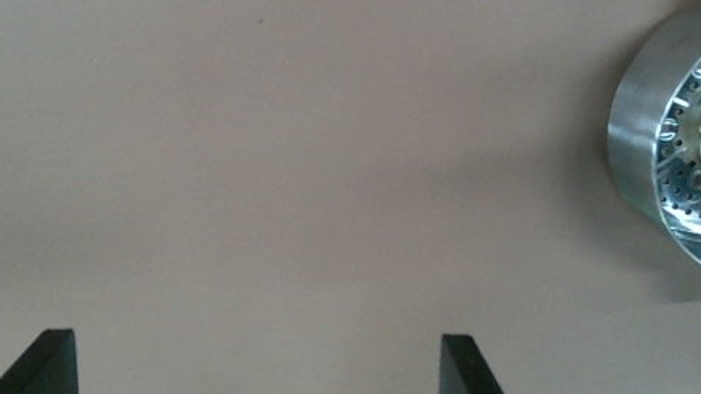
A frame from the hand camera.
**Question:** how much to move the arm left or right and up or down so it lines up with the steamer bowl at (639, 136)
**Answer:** Right: 0.283 m, up: 0.010 m

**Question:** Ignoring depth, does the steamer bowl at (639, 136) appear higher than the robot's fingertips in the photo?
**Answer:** Yes

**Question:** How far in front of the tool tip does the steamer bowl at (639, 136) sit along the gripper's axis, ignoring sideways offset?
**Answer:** 0.333 m

